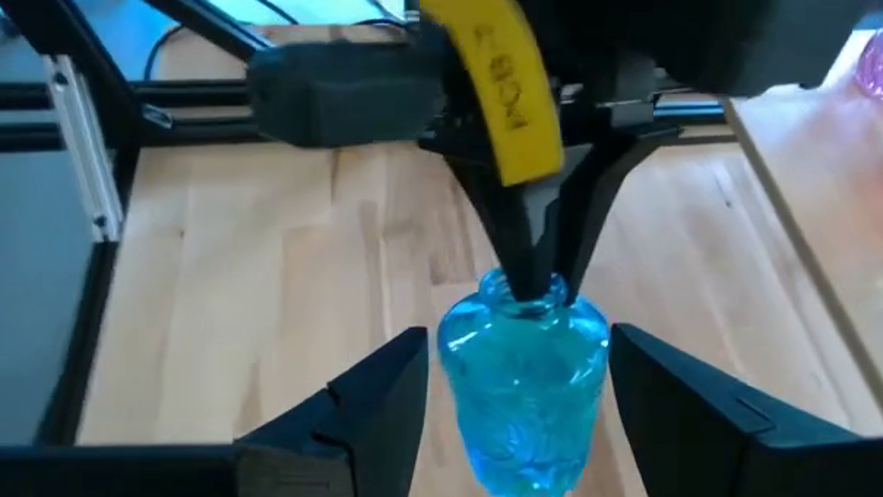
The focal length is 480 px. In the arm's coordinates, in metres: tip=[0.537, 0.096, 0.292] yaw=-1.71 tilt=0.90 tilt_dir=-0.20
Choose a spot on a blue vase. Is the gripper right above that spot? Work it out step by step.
Blue vase: pixel (522, 348)
Where the gripper would land: (487, 419)
Error right in the picture ≈ 0.011 m
Error up in the picture ≈ 0.022 m
Picture right, in the arm's axes = (cos(yaw), sin(yaw)) = (cos(-1.71), sin(-1.71)) = (-0.139, -0.990)
Picture up, in the arm's axes = (-sin(yaw), cos(yaw)) = (0.990, -0.139)
Move = error right × picture right + error up × picture up = 0.011 × (-0.139, -0.990) + 0.022 × (0.990, -0.139) = (0.020, -0.014) m
Target = tip + move = (0.537, 0.096) + (0.020, -0.014) = (0.557, 0.082) m
Length of the move = √(0.020² + (-0.014)²) = 0.024 m
Lined up (within 0.02 m)? 0.024 ≥ 0.02, so no
